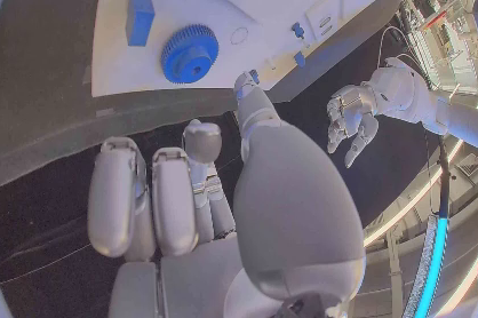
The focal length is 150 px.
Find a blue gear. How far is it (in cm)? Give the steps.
Position in the image: (191, 52)
Endpoints: (189, 25), (189, 82)
Size in pixels = 82 - 25 = 57 px
True size ~ 4.7 cm
Depth = focal length * true size / size in pixels = 150 * 4.7 / 57 = 12.4 cm
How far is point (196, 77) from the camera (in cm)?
15.4
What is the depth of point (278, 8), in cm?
13.8
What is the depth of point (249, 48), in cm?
20.1
